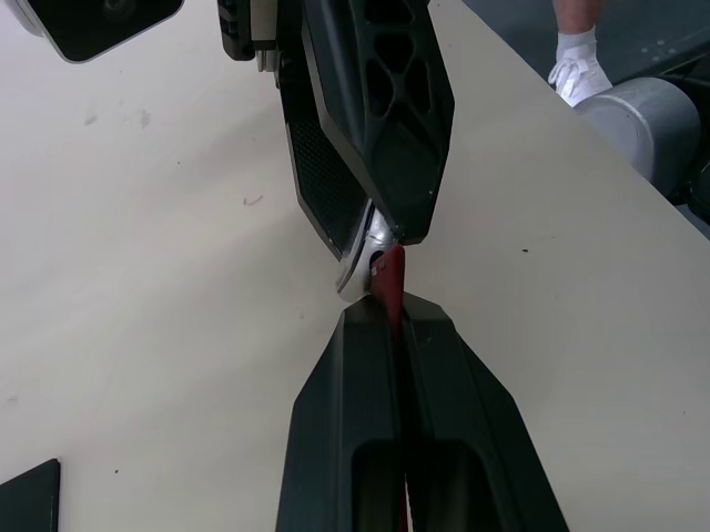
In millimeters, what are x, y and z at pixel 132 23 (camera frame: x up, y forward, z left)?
(71, 125, 64)

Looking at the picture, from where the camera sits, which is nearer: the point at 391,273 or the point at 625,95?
the point at 391,273

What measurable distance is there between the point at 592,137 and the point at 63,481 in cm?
25.3

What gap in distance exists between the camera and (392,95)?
0.083m

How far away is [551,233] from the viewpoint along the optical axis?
162 mm

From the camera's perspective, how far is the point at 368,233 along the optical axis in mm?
95

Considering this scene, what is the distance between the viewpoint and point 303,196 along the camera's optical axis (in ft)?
0.432

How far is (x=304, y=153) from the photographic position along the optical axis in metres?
0.135

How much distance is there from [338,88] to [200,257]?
0.146 meters

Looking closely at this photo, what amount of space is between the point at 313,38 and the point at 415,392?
0.070m

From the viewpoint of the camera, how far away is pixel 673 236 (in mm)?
149

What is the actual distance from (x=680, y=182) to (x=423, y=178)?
320 millimetres

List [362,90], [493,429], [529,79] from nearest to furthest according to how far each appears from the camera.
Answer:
[493,429] → [362,90] → [529,79]

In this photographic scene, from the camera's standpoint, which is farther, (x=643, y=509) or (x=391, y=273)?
(x=643, y=509)

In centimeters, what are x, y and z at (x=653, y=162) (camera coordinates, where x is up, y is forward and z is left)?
(7.2, 29.4, -20.4)

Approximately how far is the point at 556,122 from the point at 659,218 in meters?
0.060

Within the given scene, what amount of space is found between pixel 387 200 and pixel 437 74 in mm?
28

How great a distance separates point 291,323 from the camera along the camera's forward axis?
175 millimetres

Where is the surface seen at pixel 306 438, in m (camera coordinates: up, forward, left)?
(-0.024, 0.062, 0.007)

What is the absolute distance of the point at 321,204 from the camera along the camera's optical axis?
13.0 centimetres

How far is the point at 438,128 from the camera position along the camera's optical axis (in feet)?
0.283

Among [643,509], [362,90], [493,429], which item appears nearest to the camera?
[493,429]
